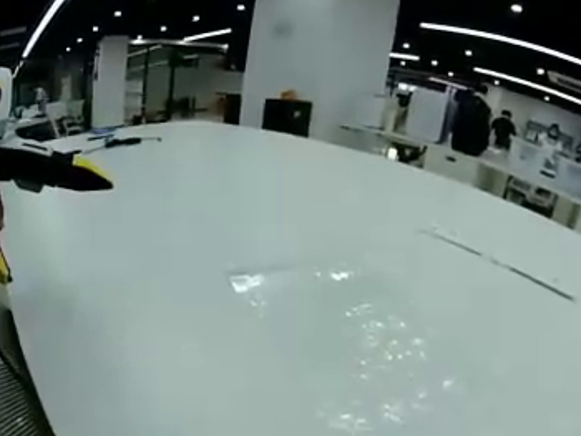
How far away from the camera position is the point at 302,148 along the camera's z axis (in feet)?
4.093

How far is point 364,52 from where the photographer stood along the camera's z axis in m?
3.138

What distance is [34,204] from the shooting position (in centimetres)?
54.0

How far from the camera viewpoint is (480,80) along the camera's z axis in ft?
17.028

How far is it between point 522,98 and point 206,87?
543.6 centimetres

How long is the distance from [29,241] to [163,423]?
1.257 feet

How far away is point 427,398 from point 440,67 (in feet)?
21.152

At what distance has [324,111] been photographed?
311.3 centimetres

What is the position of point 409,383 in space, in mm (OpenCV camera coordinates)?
(95, 131, 247)

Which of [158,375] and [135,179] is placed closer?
[158,375]

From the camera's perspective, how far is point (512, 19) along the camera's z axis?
12.256 ft

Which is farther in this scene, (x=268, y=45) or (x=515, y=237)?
(x=268, y=45)

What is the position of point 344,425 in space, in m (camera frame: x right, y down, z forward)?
(0.035, 0.140, 0.206)

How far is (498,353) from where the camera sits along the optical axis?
0.944ft

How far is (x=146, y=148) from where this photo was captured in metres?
1.032

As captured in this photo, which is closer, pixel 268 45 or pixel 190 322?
pixel 190 322

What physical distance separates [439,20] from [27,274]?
590.8cm

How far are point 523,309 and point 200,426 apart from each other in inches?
16.24

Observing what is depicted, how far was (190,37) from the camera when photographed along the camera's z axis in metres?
5.369

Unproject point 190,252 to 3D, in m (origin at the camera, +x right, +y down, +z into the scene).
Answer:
(-0.124, 0.040, 0.420)

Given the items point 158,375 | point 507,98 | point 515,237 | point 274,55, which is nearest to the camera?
point 158,375

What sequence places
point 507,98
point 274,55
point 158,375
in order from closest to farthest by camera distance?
1. point 158,375
2. point 274,55
3. point 507,98

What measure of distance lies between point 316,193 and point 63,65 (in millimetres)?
6470
